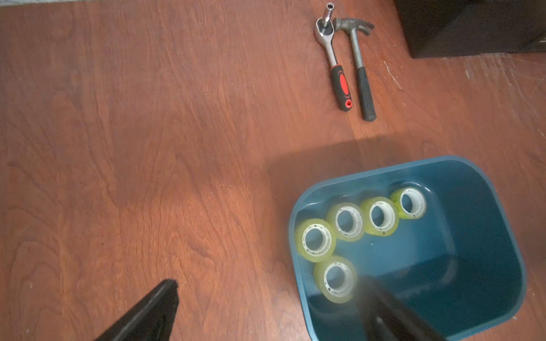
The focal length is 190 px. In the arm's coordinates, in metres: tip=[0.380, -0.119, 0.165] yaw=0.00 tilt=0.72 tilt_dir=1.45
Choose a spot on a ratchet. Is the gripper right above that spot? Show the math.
Ratchet: pixel (340, 79)
Going straight down, the gripper lands at: (257, 246)
Error right in the picture ≈ 0.122 m
Error up in the picture ≈ 0.225 m
Picture right, in the arm's axes = (cos(yaw), sin(yaw)) = (cos(0.00), sin(0.00)) = (1.000, 0.000)
Picture up, in the arm's axes = (-sin(yaw), cos(yaw)) = (0.000, 1.000)
Move = error right × picture right + error up × picture up = 0.122 × (1.000, 0.000) + 0.225 × (0.000, 1.000) = (0.122, 0.225) m
Goal = tip + move = (0.380, -0.119) + (0.122, 0.225) = (0.502, 0.106) m
Distance to move = √(0.122² + 0.225²) = 0.256 m
Lined up (within 0.02 m)? 0.256 ≥ 0.02, so no
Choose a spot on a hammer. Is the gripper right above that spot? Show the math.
Hammer: pixel (358, 71)
Going straight down, the gripper lands at: (257, 246)
Error right in the picture ≈ 0.157 m
Error up in the picture ≈ 0.248 m
Picture right, in the arm's axes = (cos(yaw), sin(yaw)) = (cos(0.00), sin(0.00)) = (1.000, 0.000)
Picture up, in the arm's axes = (-sin(yaw), cos(yaw)) = (0.000, 1.000)
Move = error right × picture right + error up × picture up = 0.157 × (1.000, 0.000) + 0.248 × (0.000, 1.000) = (0.157, 0.248) m
Goal = tip + move = (0.380, -0.119) + (0.157, 0.248) = (0.537, 0.129) m
Distance to move = √(0.157² + 0.248²) = 0.294 m
Lined up (within 0.02 m)? 0.294 ≥ 0.02, so no
